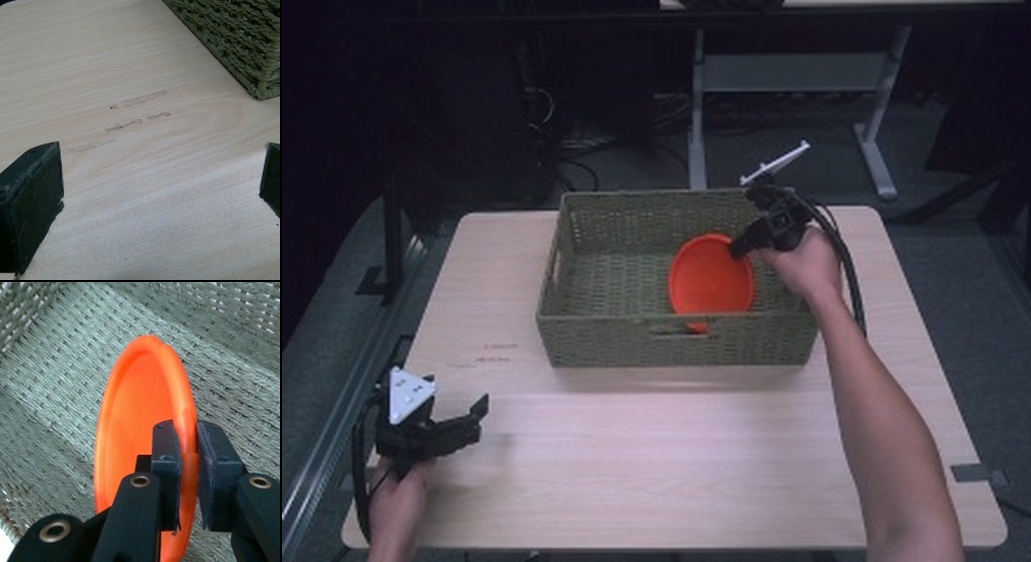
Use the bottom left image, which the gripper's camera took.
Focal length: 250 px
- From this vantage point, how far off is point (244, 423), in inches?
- approx. 8.6 inches
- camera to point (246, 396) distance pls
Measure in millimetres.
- approx. 226 millimetres
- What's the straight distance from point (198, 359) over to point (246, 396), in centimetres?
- approx. 6.0 centimetres
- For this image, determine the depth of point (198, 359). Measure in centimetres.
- approx. 24.8 centimetres
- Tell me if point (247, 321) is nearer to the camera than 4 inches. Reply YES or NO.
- NO
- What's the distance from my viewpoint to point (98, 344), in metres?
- approx. 0.286 metres
